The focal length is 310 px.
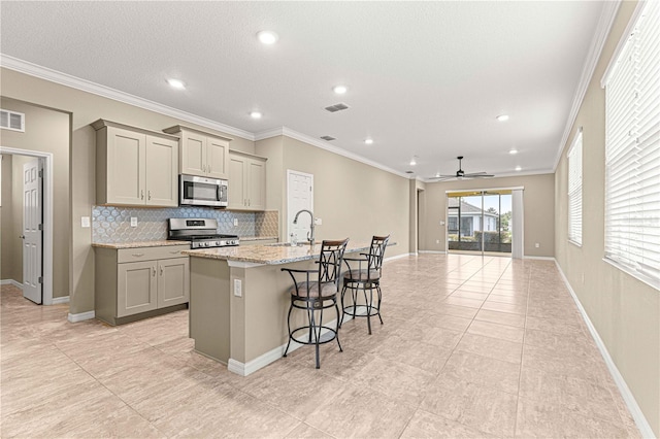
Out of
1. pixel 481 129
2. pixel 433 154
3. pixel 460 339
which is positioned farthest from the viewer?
pixel 433 154

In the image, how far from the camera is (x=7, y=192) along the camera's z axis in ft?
18.5

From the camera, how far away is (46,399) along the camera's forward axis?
2061mm

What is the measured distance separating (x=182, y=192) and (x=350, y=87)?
2.66m

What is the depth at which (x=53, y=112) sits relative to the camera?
461 cm

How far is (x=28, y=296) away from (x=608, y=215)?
23.9 ft

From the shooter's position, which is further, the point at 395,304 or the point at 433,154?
the point at 433,154

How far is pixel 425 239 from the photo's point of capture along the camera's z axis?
38.6 ft

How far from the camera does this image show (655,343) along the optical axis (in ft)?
5.30

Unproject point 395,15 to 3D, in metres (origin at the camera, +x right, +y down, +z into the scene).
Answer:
(0.52, -1.61, 2.49)

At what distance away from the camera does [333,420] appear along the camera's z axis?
1.81 meters

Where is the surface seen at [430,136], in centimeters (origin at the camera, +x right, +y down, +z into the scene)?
(190, -157, 592)

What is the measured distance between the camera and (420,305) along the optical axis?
14.1 ft

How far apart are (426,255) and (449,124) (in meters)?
6.46

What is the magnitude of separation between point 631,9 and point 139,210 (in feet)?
16.9

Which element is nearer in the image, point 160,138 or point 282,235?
point 160,138

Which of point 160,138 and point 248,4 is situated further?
point 160,138

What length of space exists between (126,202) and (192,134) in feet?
4.28

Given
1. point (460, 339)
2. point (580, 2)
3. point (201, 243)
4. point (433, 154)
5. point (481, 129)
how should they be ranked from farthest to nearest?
point (433, 154) > point (481, 129) > point (201, 243) > point (460, 339) > point (580, 2)

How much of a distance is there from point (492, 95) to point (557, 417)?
359 centimetres

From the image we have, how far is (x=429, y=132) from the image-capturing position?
5.67m

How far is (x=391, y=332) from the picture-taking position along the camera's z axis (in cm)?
327

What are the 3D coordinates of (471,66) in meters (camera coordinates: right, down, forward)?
(1.48, -1.60, 3.27)
